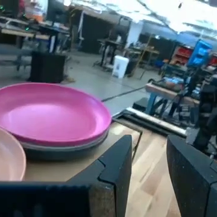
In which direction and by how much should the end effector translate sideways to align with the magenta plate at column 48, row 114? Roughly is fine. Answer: 6 in to the left
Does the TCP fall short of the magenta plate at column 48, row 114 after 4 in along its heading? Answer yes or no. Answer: Yes
